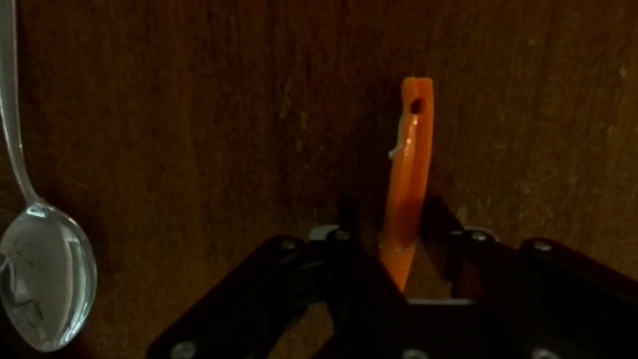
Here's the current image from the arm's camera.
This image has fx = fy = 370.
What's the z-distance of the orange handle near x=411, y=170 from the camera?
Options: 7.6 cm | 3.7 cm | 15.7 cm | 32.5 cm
15.7 cm
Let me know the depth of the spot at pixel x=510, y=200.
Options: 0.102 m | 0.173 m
0.173 m
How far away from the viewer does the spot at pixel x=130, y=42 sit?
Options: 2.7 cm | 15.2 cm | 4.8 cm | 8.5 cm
15.2 cm
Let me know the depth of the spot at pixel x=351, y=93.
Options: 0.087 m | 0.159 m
0.159 m
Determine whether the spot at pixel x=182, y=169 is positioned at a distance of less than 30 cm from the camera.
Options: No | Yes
Yes
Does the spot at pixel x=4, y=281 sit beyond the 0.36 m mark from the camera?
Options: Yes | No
No
